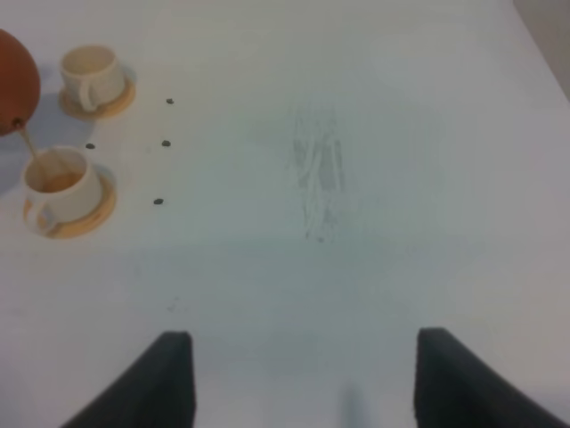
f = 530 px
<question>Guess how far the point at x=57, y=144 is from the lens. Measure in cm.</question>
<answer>50.7</answer>
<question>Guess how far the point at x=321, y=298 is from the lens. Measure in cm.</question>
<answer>40.0</answer>
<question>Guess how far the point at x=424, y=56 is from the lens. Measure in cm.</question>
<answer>59.3</answer>
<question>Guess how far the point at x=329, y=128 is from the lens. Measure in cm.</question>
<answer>52.0</answer>
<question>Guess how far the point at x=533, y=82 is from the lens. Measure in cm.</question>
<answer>56.3</answer>
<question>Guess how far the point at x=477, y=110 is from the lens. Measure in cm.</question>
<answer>53.6</answer>
